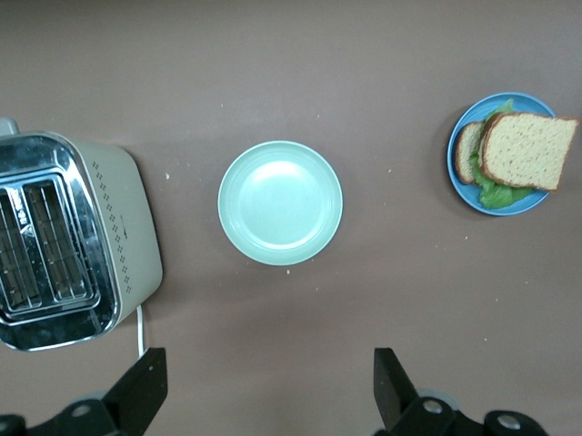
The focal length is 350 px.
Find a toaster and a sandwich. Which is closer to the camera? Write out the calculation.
Toaster: at (82, 263), depth ~ 40.4 cm
Sandwich: at (512, 153), depth ~ 53.3 cm
Comparison: 40.4 < 53.3
Closer: toaster
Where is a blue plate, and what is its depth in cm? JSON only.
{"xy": [524, 104], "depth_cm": 58.4}
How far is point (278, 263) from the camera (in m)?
0.583
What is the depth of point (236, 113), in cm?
56.9
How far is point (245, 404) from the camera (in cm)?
62.9
